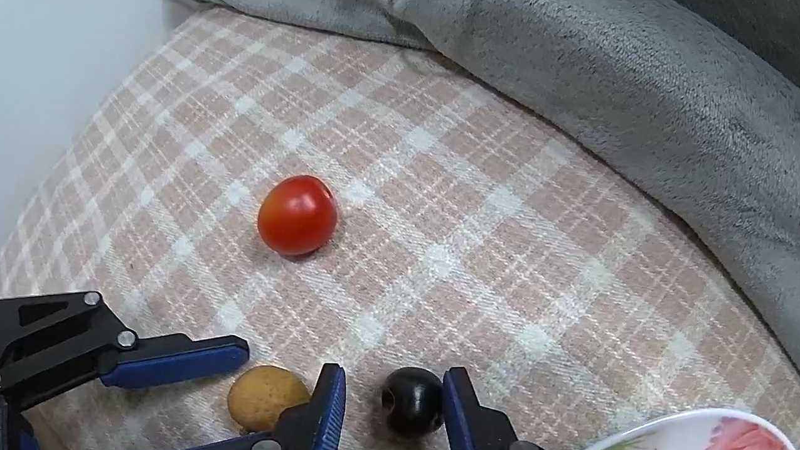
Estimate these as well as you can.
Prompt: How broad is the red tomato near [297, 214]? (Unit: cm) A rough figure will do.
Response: That'd be about 3 centimetres.

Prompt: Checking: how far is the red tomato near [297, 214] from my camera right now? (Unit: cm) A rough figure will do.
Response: Roughly 14 centimetres from the viewpoint.

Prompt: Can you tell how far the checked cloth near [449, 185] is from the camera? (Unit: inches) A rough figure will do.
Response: 6 inches or so.

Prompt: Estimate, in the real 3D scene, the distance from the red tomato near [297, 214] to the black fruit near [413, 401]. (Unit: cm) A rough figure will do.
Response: roughly 8 centimetres

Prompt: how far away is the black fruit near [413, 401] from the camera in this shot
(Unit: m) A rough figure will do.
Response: It's roughly 0.12 metres from the lens.

